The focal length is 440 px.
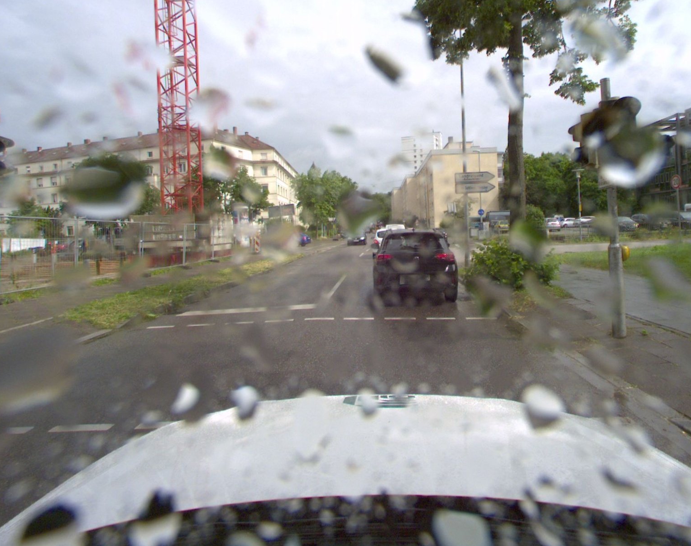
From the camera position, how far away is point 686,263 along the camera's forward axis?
10.9 metres

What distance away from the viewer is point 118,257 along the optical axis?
4249 centimetres

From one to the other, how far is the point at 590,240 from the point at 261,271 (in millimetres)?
21901

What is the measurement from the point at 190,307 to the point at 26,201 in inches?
2783

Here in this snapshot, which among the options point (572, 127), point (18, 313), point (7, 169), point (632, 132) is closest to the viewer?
point (632, 132)

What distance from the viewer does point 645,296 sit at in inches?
294

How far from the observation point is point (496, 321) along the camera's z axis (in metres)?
9.39

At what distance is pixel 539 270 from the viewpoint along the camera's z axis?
9.12 m

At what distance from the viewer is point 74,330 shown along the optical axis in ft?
26.3

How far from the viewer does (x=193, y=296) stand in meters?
11.5

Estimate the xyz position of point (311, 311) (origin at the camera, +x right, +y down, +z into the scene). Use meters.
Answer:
(-0.64, 0.71, 8.79)

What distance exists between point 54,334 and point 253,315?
315cm

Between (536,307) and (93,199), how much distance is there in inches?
1866

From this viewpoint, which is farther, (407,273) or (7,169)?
(407,273)

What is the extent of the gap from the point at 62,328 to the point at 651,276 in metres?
12.1

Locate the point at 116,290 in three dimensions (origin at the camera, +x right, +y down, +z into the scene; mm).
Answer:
(-6117, 413, 12303)

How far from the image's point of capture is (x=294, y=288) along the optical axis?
477 inches

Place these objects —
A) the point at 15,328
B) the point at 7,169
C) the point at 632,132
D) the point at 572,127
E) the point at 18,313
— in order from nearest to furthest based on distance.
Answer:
1. the point at 632,132
2. the point at 572,127
3. the point at 7,169
4. the point at 15,328
5. the point at 18,313

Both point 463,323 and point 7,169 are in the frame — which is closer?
point 7,169

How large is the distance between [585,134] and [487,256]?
174 inches

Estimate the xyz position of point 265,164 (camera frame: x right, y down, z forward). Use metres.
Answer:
(-14.06, -19.00, 76.82)

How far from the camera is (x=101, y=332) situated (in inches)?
310

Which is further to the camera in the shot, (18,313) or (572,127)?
(18,313)
